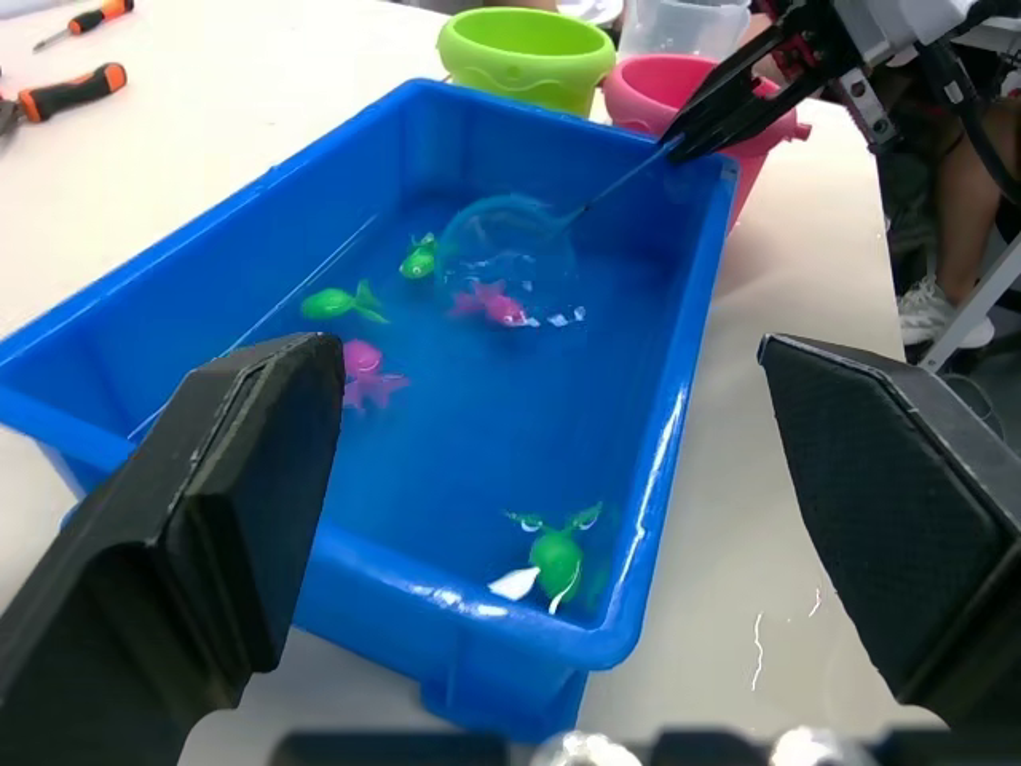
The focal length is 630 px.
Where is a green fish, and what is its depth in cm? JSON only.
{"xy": [327, 304], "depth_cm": 28.3}
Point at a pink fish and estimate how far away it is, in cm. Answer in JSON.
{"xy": [487, 299], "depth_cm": 30.1}
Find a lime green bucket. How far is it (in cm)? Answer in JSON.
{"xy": [522, 64], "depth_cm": 34.9}
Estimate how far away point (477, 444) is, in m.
0.242
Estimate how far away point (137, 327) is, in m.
0.207
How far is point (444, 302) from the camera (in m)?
0.304
